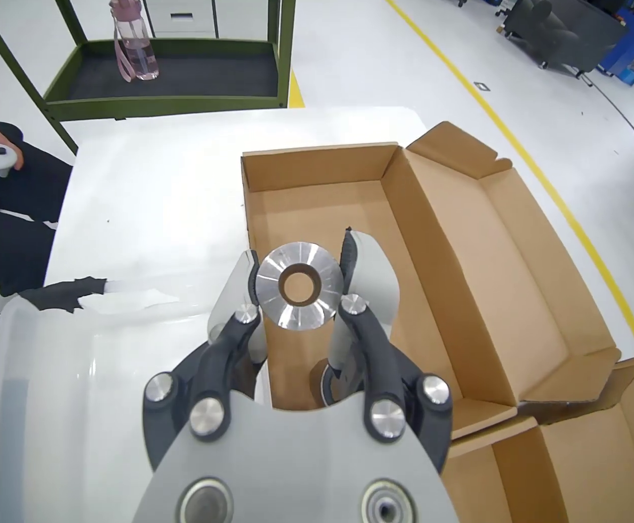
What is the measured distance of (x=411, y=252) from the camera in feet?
1.064

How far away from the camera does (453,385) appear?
0.269m

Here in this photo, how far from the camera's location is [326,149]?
295 millimetres

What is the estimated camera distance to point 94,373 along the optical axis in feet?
0.757

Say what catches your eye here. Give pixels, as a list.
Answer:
- metal ring (276, 284)

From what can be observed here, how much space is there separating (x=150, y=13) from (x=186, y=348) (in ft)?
6.142

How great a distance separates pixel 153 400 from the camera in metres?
0.065

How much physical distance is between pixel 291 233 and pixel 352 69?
177.9 centimetres

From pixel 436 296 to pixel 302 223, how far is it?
0.625ft

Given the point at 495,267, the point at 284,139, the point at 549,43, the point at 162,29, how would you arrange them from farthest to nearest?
the point at 549,43
the point at 162,29
the point at 284,139
the point at 495,267

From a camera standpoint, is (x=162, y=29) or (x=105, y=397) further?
(x=162, y=29)

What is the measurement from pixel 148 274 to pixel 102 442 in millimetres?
171

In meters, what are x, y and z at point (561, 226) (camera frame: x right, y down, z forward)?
(1.338, -0.188, 1.260)

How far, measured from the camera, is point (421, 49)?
5.966ft

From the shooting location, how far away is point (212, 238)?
0.305 m

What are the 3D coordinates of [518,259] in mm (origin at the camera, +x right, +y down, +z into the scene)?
(301, -2, 356)

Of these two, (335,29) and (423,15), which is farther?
(423,15)

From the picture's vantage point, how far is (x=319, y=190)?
348 mm
